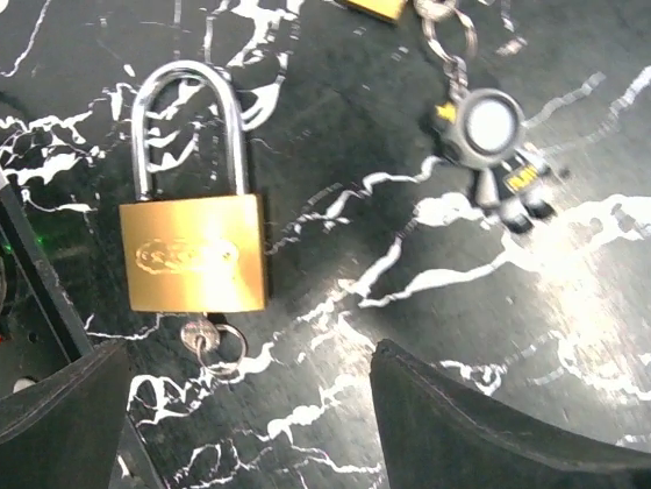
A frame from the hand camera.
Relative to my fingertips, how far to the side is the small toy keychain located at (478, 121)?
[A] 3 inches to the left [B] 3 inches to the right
B
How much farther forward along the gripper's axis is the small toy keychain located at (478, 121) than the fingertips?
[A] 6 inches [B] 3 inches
B
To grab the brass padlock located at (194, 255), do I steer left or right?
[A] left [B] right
A
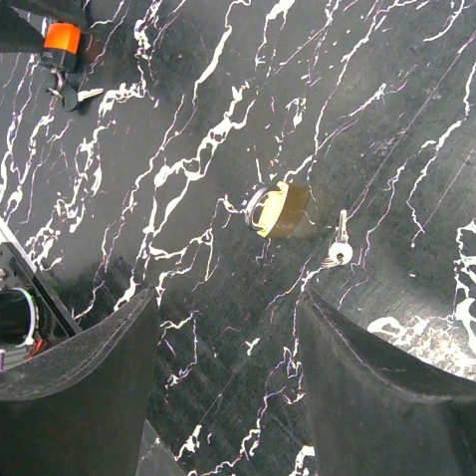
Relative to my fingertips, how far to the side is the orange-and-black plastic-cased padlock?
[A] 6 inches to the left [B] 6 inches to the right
A
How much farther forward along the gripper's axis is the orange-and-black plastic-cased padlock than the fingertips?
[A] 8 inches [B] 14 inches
B
